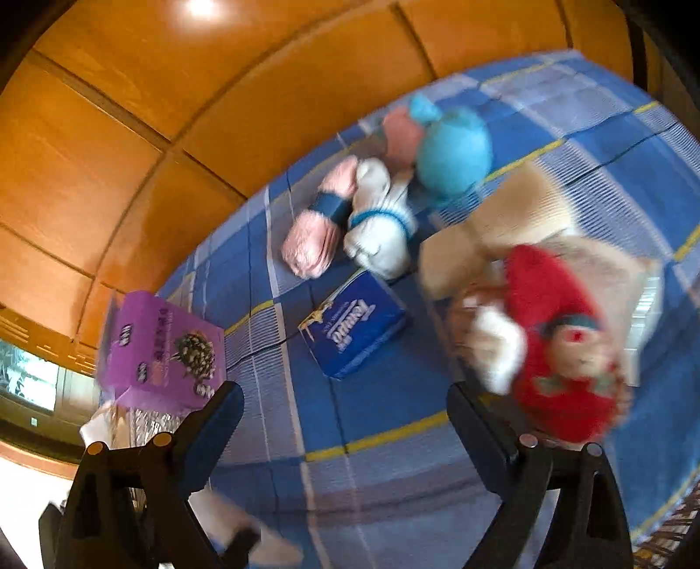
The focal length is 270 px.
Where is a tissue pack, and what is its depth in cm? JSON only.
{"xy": [355, 328], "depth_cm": 18.2}
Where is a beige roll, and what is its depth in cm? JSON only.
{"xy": [503, 219], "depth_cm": 12.6}
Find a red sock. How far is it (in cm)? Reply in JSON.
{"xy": [560, 342], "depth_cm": 9.4}
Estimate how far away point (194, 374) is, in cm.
22.9
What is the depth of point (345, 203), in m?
0.233
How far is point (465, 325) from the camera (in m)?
0.126
